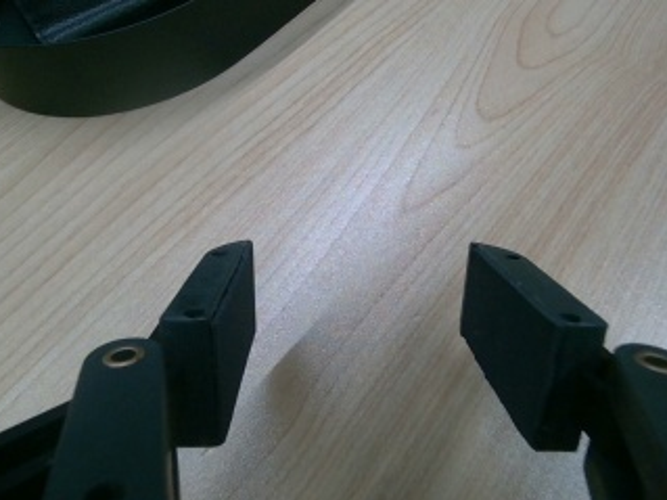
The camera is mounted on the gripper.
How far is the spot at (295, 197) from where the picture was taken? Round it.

About 14 centimeters from the camera.

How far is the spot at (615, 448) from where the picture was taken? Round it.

About 6 centimeters from the camera.

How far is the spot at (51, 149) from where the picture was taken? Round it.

About 16 centimeters from the camera.

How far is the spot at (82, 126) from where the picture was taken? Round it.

About 17 centimeters from the camera.

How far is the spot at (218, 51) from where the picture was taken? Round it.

About 17 centimeters from the camera.

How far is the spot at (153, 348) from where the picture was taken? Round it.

About 7 centimeters from the camera.

